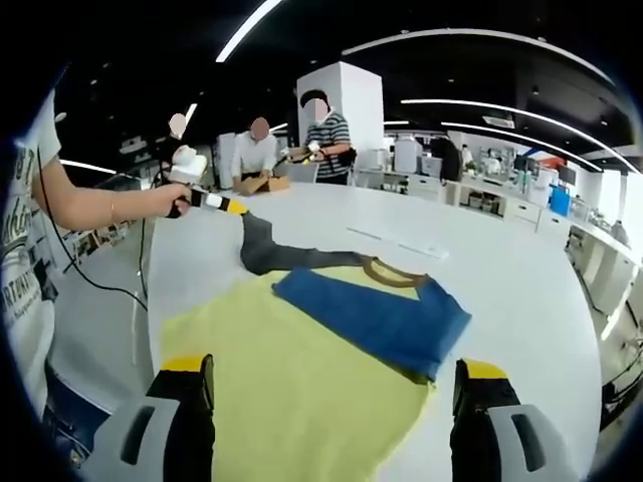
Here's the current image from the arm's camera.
Where along the depth axis is the dark grey sleeve located at x=263, y=253, counting from the camera? Report lengths in mm. No need to be exact. Answer: 493 millimeters
Determine whether the brown collar located at x=388, y=271 is located at a distance greater than 700 millimeters from the camera. Reply YES or NO. Answer: NO
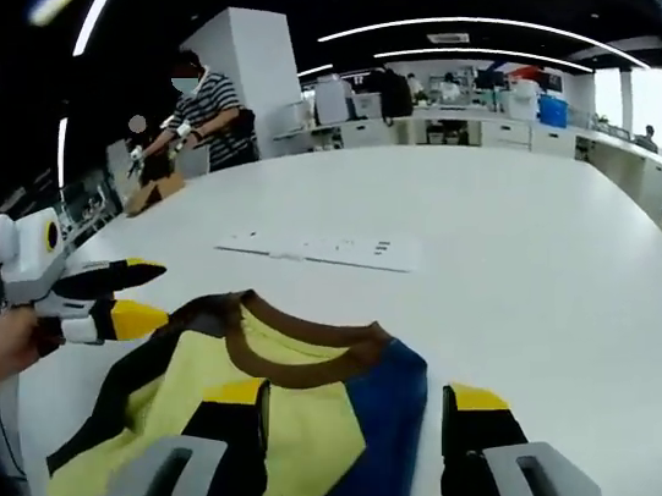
Where along the depth axis is the desk located at x=536, y=265, counting from the camera? Report lengths in mm. No need to be exact. Answer: 193 millimeters
Determine whether the spot at x=432, y=290 is located at a distance greater than 400 millimeters from the camera. Reply YES or NO. Answer: NO
